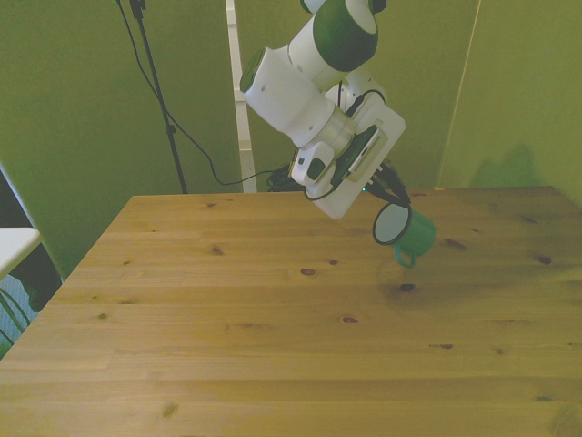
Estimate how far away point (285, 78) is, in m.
0.485
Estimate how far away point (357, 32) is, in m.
0.469
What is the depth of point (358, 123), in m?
0.554
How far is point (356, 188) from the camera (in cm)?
57.7
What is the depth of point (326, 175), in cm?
54.7
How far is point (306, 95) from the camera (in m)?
0.497
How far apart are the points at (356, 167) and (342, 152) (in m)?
0.041
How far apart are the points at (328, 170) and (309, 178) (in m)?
0.034
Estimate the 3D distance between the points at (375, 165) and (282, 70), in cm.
21.0
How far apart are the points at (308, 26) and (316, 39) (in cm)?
3.0
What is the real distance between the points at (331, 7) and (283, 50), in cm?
9.8
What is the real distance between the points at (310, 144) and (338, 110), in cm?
6.5
